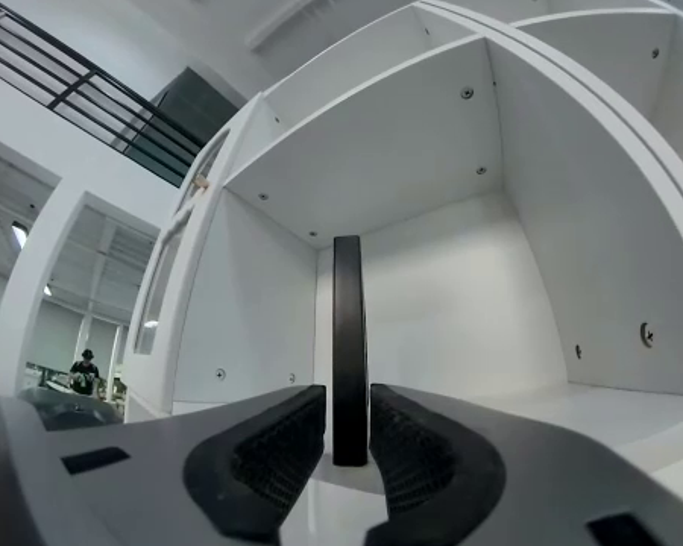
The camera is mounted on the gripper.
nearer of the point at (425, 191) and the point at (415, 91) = point at (415, 91)
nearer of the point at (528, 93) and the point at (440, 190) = point at (528, 93)
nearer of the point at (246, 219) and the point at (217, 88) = point at (246, 219)
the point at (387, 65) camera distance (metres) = 0.389
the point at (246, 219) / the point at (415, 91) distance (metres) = 0.299
